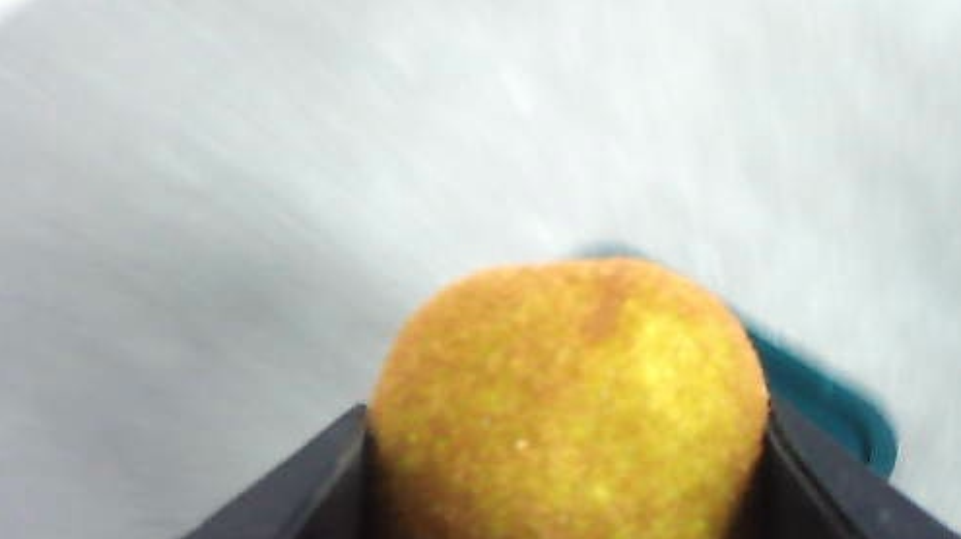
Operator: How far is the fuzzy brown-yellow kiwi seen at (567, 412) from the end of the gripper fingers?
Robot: Looks like 1.0 in.
